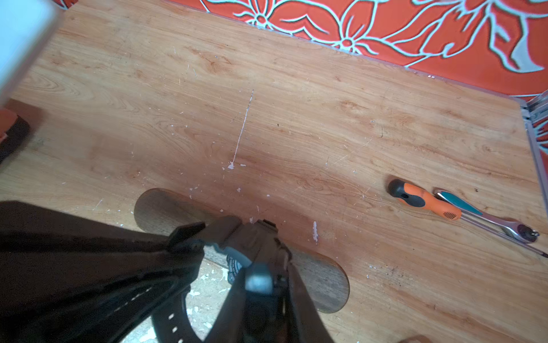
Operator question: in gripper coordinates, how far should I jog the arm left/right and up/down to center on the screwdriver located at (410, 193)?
22.3 centimeters to the right, 8.2 centimeters down.
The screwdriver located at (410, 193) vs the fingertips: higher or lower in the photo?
Higher.
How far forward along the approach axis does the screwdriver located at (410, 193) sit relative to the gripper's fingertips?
19.3 centimeters.
